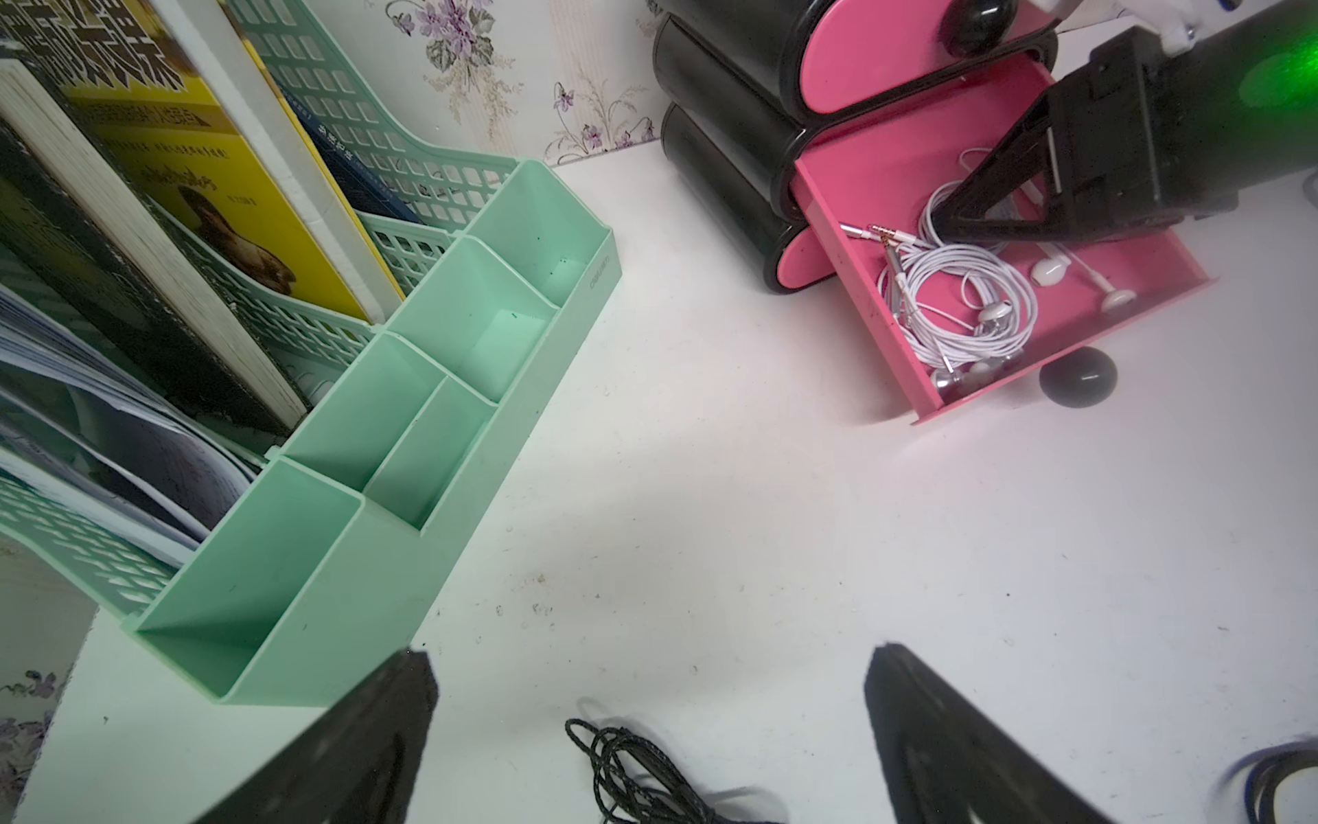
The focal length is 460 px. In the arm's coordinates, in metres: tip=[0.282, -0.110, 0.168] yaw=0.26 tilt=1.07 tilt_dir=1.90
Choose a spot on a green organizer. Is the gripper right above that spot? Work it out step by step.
Green organizer: at (309, 585)
Spot straight below the gripper: (689, 710)
Error right in the picture ≈ -0.150 m
Error up in the picture ≈ 0.038 m
Picture right, in the arm's axes = (cos(yaw), sin(yaw)) = (cos(0.26), sin(0.26)) = (0.966, 0.257)
Picture up, in the arm's axes = (-sin(yaw), cos(yaw)) = (-0.257, 0.966)
Move = error right × picture right + error up × picture up = -0.150 × (0.966, 0.257) + 0.038 × (-0.257, 0.966) = (-0.155, -0.002) m
Goal = tip + move = (0.282, -0.110) + (-0.155, -0.002) = (0.127, -0.112) m
Distance to move = √((-0.155)² + (-0.002)²) = 0.155 m
Lined up (within 0.02 m)? 0.155 ≥ 0.02, so no
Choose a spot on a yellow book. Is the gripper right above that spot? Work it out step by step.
Yellow book: at (125, 55)
Spot straight below the gripper: (689, 710)
Error right in the picture ≈ -0.260 m
Error up in the picture ≈ 0.254 m
Picture right, in the arm's axes = (cos(yaw), sin(yaw)) = (cos(0.26), sin(0.26)) = (0.966, 0.257)
Picture up, in the arm's axes = (-sin(yaw), cos(yaw)) = (-0.257, 0.966)
Move = error right × picture right + error up × picture up = -0.260 × (0.966, 0.257) + 0.254 × (-0.257, 0.966) = (-0.316, 0.179) m
Goal = tip + move = (0.282, -0.110) + (-0.316, 0.179) = (-0.034, 0.069) m
Distance to move = √((-0.316)² + 0.179²) = 0.363 m
Lined up (within 0.02 m)? 0.363 ≥ 0.02, so no
